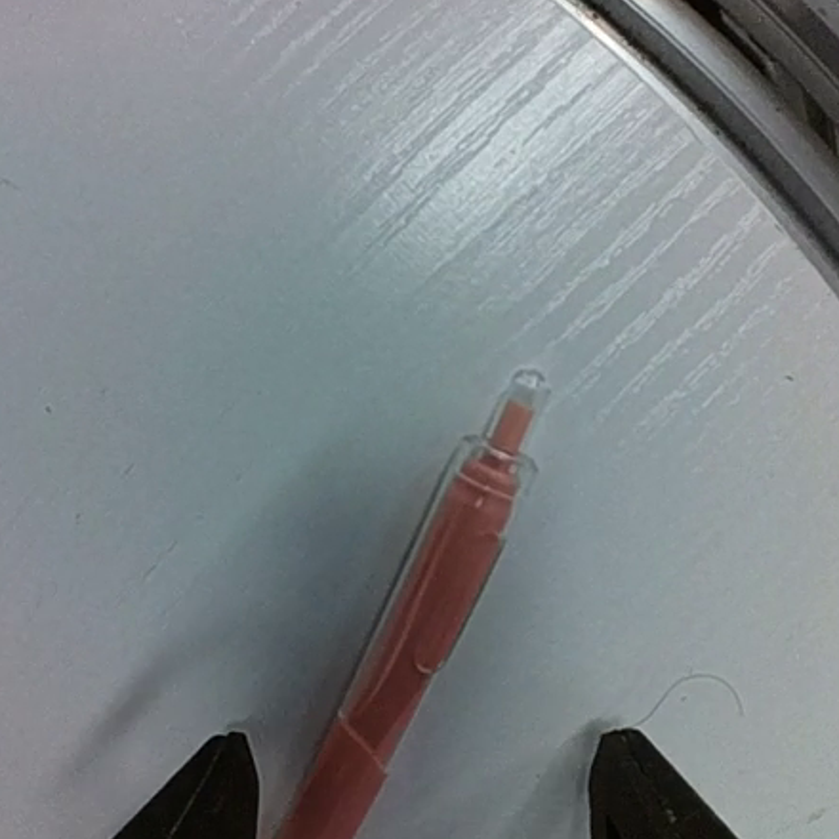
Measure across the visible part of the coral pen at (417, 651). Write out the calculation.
Physical size: about 1.2 cm
Edge pixels: (376, 631), (443, 664)
Size in the image = sqrt((443 - 376)^2 + (664 - 631)^2) = 75 px
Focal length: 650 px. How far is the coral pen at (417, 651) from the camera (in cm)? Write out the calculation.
Distance from the camera = focal length * physical size / size in the image = 650 * 1.2 / 75 = 10.4 cm
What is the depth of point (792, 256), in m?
0.089
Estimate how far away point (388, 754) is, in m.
0.099
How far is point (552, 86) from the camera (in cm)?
8.7
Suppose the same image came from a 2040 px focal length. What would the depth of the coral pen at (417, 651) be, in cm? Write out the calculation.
Distance from the camera = focal length * physical size / size in the image = 2040 * 1.2 / 75 = 32.6 cm
